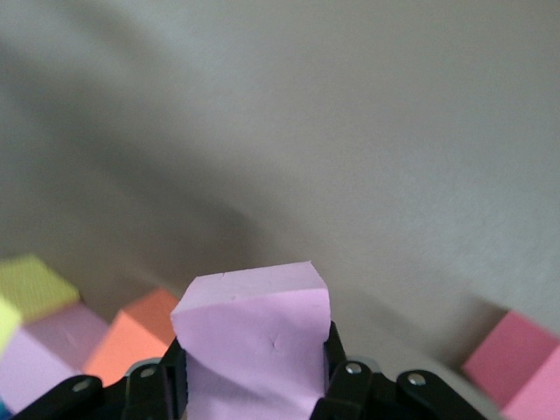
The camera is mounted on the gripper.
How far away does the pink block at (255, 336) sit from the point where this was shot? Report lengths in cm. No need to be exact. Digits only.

13

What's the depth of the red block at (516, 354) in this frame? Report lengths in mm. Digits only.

234

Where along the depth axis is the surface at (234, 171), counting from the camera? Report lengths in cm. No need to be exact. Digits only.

29

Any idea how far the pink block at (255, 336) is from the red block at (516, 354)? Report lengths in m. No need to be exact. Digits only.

0.21

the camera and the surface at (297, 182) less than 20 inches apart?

yes

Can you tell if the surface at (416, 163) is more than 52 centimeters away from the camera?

no

